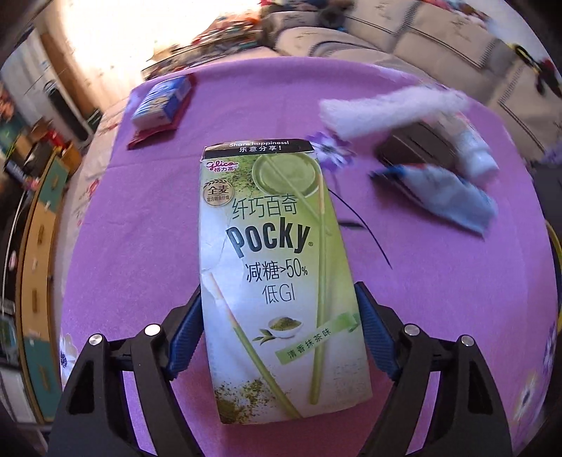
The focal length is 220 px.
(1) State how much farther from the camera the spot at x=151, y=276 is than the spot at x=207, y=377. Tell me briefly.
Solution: 2.9 centimetres, approximately.
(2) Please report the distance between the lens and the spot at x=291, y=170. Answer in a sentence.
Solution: That's 12.8 centimetres.
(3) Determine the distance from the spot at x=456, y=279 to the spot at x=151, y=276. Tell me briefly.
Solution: Just about 22.2 centimetres.
